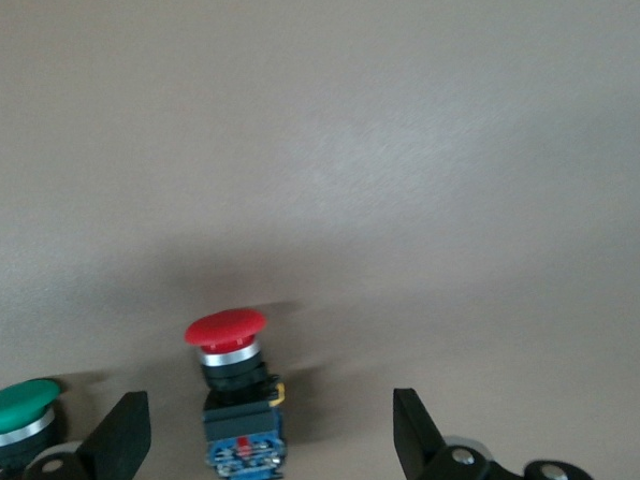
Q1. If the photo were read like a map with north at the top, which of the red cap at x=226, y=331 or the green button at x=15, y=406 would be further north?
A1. The red cap

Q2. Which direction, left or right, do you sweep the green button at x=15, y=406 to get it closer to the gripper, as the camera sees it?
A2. Right

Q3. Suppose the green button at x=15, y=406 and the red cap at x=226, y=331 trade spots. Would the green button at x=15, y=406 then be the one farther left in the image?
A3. No

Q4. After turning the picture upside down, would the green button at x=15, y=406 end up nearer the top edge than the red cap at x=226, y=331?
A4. Yes

